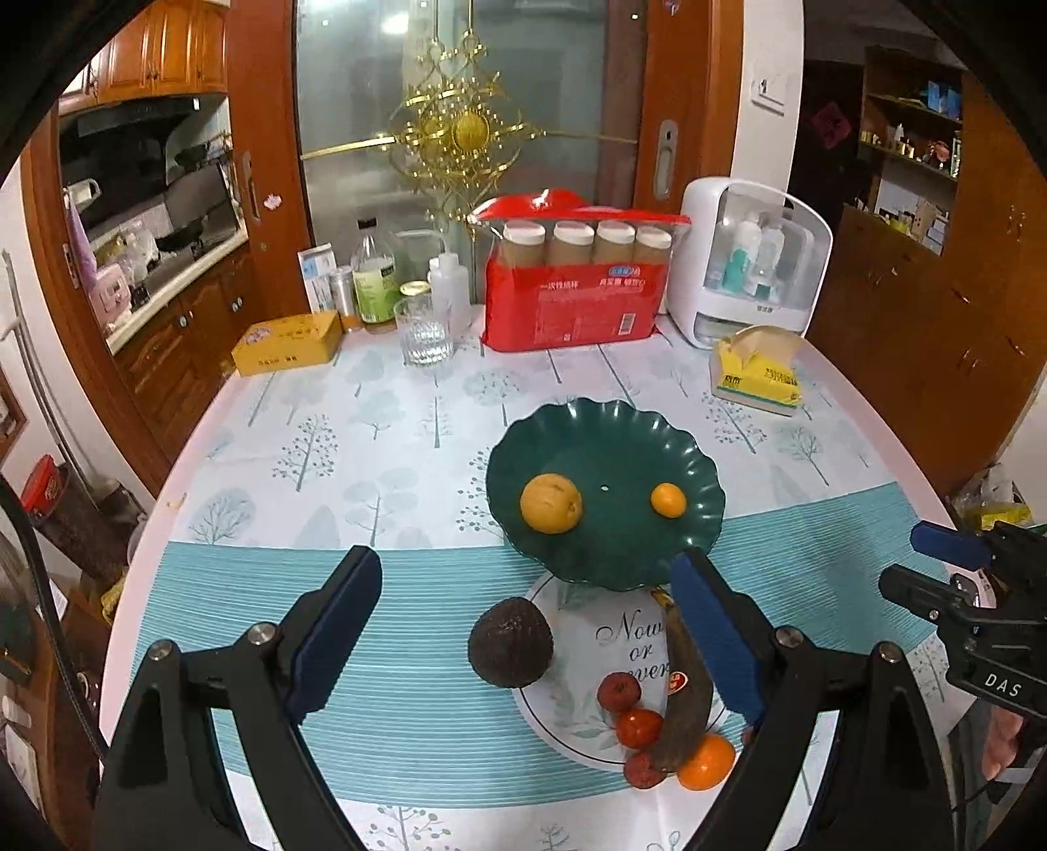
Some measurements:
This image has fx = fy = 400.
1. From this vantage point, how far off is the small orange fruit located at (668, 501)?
The camera is separated from the small orange fruit located at (668, 501) by 36.3 cm.
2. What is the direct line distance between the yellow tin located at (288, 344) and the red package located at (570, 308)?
The 3D distance between the yellow tin and the red package comes to 43.6 cm.
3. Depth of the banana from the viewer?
The depth of the banana is 22.1 cm.
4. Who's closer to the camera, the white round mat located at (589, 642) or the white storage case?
The white round mat and the white storage case differ in depth, and the closer of them is the white round mat.
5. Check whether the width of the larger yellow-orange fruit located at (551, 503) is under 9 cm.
Yes.
